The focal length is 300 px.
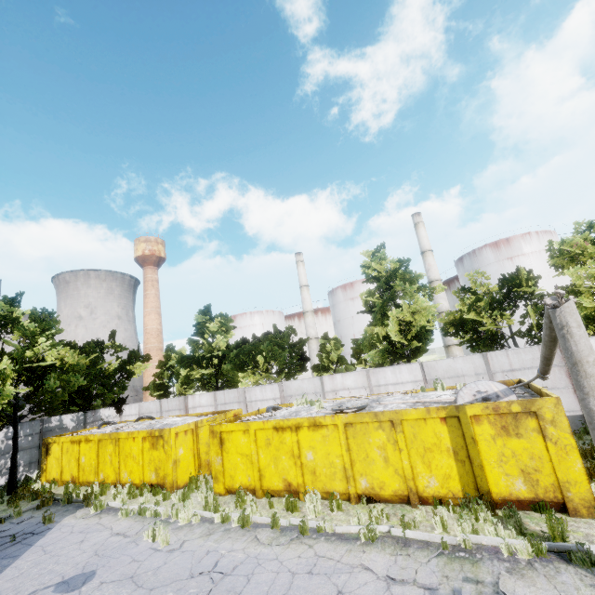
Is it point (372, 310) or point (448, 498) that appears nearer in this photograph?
point (448, 498)

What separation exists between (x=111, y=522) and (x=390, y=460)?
10217 millimetres

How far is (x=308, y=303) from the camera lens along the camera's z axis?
5247 cm

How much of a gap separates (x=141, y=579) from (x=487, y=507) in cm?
865

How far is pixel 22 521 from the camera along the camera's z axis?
475 inches

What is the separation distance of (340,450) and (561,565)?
5.44m

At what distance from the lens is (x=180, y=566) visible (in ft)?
24.3

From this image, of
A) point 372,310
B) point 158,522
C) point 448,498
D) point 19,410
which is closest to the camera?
point 448,498

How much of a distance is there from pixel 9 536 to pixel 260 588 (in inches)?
431

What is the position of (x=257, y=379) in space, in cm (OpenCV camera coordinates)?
(-295, 615, 2223)

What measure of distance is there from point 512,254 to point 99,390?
4907cm

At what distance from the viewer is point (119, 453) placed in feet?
48.9

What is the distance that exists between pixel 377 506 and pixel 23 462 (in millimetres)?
24778

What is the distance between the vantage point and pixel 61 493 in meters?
15.5

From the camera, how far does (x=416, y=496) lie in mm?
8445

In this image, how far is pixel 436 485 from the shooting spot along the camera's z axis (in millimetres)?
8305

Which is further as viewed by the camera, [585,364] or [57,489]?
[57,489]

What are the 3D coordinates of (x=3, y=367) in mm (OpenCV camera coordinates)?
(-15871, 3786, 16047)

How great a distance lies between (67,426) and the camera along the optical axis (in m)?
23.0

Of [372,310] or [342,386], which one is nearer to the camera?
[342,386]

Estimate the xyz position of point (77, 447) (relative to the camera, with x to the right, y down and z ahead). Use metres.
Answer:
(-12.25, 8.37, 16.58)

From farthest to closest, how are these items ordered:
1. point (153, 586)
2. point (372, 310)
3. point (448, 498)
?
point (372, 310), point (448, 498), point (153, 586)

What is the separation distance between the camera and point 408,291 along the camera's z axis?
1830 cm
